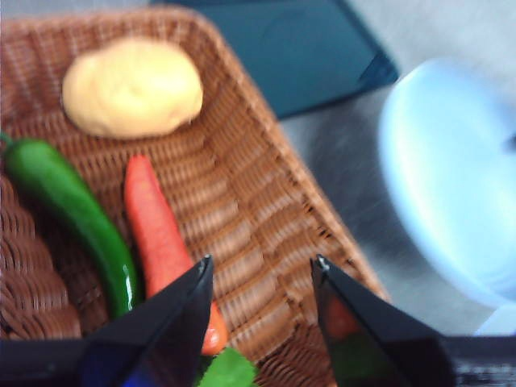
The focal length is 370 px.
Suppose you tipped the photo onto its side so its top edge faced right. Which of the green chili pepper seen at <38, 169> or the carrot seen at <164, 254> would sit nearer the right edge?
Answer:
The green chili pepper.
Starting above the green chili pepper seen at <38, 169>, does the gripper need to move left in the image to reach the carrot seen at <164, 254>?
Answer:
No.
Should a planner that only sees the left half of the picture be able to grasp the green chili pepper seen at <38, 169>?
Answer:
Yes.
